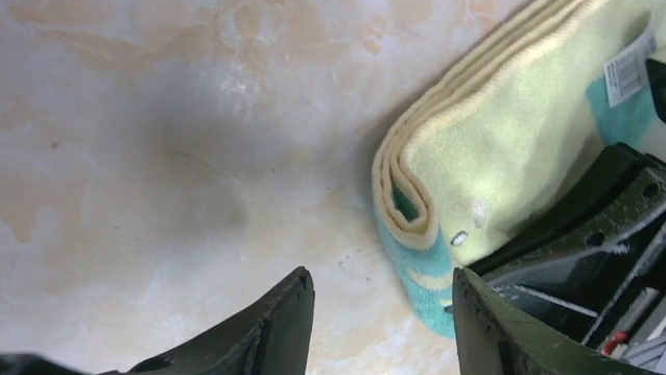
**Question:** What distance along the pointing axis separates the jaws from the barcode label, in cm?
**Answer:** 13.3 centimeters

**Question:** How much more forward travel do the fingers need to be level with the towel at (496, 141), in cm?
**Answer:** 7.4 centimeters

**Question:** sideways offset the barcode label vs gripper
Give it in cm.
**Answer:** 12.8 centimeters right

**Question:** Does the towel appear on the left or right relative to the tool tip?
**Answer:** right

